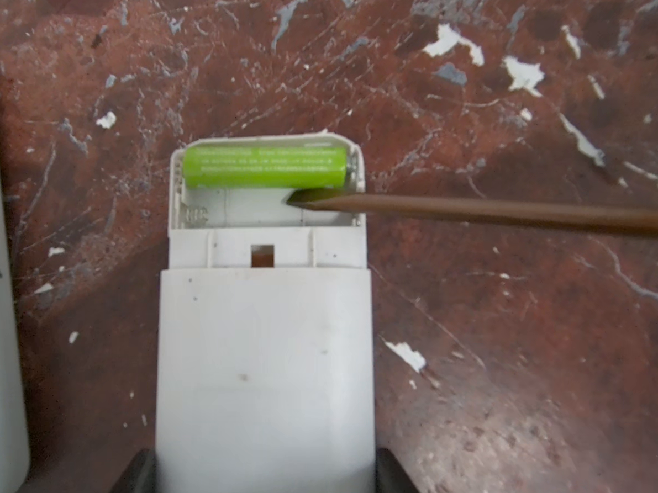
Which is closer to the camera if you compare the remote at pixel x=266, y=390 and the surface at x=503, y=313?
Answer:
the remote at pixel x=266, y=390
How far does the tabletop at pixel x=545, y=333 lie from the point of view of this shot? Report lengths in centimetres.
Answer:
about 10.9 centimetres
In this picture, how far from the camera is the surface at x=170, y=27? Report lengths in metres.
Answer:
about 0.118 metres
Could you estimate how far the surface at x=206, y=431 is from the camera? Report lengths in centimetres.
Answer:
about 8.1 centimetres
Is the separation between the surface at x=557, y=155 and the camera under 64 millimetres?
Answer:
no
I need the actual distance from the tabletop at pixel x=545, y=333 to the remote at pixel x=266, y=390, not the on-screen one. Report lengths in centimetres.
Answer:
about 7.6 centimetres
